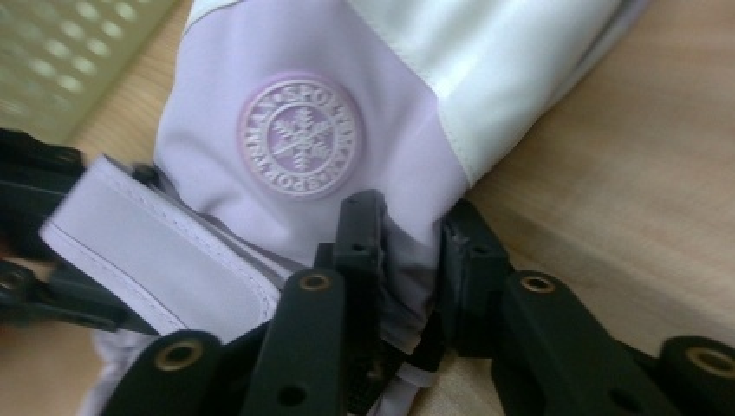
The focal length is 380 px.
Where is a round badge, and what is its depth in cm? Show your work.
Pixel: (300, 136)
Edges: (273, 190), (324, 81)
Span in pixels = sqrt((324 - 273)**2 + (190 - 81)**2) = 120 px
Actual span ~ 3.0 cm
Distance = focal length * actual span / span in pixels = 380 * 3.0 / 120 = 9.5 cm
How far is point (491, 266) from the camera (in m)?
0.075
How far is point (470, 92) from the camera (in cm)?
8.6
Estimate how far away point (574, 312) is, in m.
0.062
